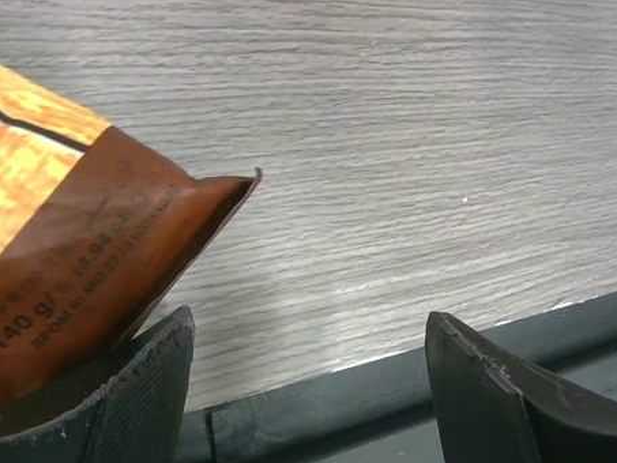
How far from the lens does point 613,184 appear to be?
27.3 cm

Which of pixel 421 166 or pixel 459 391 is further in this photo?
pixel 421 166

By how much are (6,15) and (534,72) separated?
216mm

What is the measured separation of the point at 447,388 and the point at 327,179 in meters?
0.100

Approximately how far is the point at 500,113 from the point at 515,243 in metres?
0.059

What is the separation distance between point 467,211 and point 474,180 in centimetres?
1.4

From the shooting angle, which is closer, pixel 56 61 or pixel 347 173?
pixel 56 61

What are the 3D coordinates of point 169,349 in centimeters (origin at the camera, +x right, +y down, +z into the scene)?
(-3.2, 2.7, 12.3)

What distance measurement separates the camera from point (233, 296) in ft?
0.604

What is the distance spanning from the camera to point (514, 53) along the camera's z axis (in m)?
0.248

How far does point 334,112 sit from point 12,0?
108mm

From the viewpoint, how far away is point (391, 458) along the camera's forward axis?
0.208 metres

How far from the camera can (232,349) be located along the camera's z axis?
18.3 cm

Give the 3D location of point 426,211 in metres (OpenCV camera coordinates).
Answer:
(0.049, -0.008, 0.221)

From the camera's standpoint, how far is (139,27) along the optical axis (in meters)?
0.177

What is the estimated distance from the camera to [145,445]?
10.4 centimetres

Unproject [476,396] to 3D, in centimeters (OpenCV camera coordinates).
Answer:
(3.3, 3.3, 10.3)

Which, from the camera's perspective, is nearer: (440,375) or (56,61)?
(440,375)

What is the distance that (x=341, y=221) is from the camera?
204 millimetres

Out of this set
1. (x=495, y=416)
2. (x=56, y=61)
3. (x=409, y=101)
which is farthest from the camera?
(x=409, y=101)

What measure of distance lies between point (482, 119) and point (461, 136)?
16 mm

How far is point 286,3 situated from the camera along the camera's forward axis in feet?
0.657

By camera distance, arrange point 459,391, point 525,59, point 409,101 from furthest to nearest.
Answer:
point 525,59, point 409,101, point 459,391
